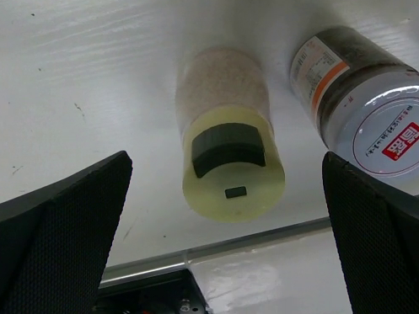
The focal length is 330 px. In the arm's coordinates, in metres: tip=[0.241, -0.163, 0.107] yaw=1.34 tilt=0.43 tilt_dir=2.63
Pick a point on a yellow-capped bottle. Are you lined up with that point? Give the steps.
Yellow-capped bottle: pixel (229, 157)
Going straight down, the gripper lands at: (224, 155)
Error right in the image ≈ 0.002 m
Error up in the image ≈ 0.004 m
Image right, in the arm's axes = (cos(yaw), sin(yaw)) = (cos(1.34), sin(1.34)) = (0.229, 0.973)
Image up, in the arm's axes = (-sin(yaw), cos(yaw)) = (-0.973, 0.229)
Move = error right · image right + error up · image up = 0.002 · (0.229, 0.973) + 0.004 · (-0.973, 0.229) = (-0.003, 0.003) m
Goal = tip + move = (0.241, -0.163) + (-0.003, 0.003) = (0.238, -0.160) m
Length of the move = √((-0.003)² + 0.003²) = 0.004 m
Lined up (within 0.02 m)? 0.004 < 0.02, so yes
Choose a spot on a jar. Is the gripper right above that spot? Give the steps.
Jar: pixel (385, 120)
Going straight down, the gripper lands at: (224, 155)
Error right in the image ≈ 0.075 m
Error up in the image ≈ 0.013 m
Image right, in the arm's axes = (cos(yaw), sin(yaw)) = (cos(1.34), sin(1.34)) = (0.229, 0.973)
Image up, in the arm's axes = (-sin(yaw), cos(yaw)) = (-0.973, 0.229)
Move = error right · image right + error up · image up = 0.075 · (0.229, 0.973) + 0.013 · (-0.973, 0.229) = (0.005, 0.076) m
Goal = tip + move = (0.241, -0.163) + (0.005, 0.076) = (0.246, -0.087) m
Length of the move = √(0.005² + 0.076²) = 0.076 m
Lined up (within 0.02 m)? 0.076 ≥ 0.02, so no
